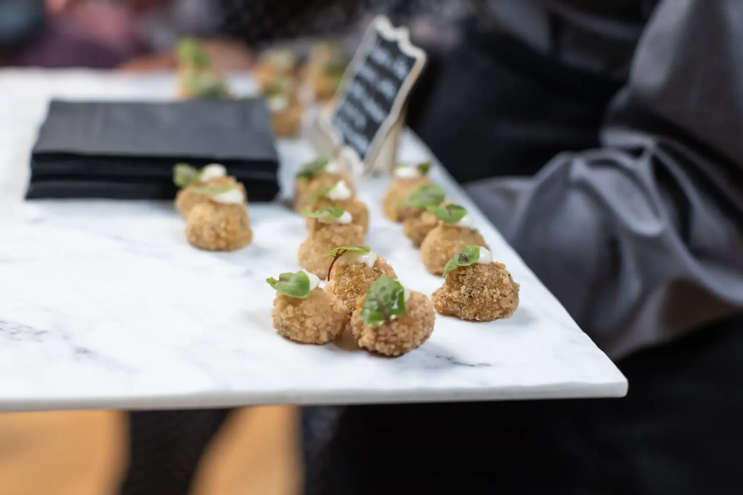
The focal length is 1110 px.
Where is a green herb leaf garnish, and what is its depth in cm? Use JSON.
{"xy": [383, 302], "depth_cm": 43.8}
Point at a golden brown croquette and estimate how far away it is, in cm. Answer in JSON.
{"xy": [397, 328], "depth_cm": 43.6}
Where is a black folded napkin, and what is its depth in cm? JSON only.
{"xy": [149, 147], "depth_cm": 58.7}
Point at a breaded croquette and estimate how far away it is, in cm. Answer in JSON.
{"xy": [478, 291], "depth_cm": 47.1}
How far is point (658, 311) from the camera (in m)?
0.566
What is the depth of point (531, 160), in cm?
67.9
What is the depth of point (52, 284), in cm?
48.1
